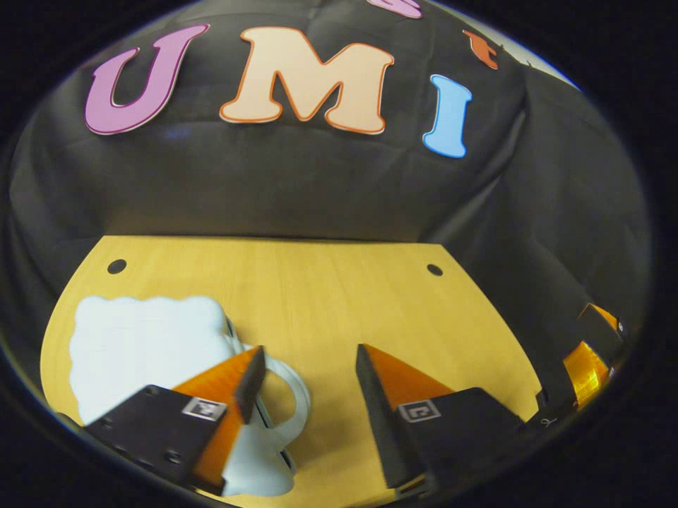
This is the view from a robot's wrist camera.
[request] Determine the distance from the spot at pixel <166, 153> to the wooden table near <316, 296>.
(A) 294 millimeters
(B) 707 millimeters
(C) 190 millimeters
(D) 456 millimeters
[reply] D
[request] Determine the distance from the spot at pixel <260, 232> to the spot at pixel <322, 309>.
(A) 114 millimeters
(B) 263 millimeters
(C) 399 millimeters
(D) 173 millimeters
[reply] B
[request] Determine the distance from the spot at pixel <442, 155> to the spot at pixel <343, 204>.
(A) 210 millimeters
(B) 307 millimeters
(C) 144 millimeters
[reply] B
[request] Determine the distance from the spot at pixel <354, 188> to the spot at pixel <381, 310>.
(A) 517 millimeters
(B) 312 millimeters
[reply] B
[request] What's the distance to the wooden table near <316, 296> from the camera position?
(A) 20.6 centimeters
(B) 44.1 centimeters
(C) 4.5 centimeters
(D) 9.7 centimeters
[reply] B
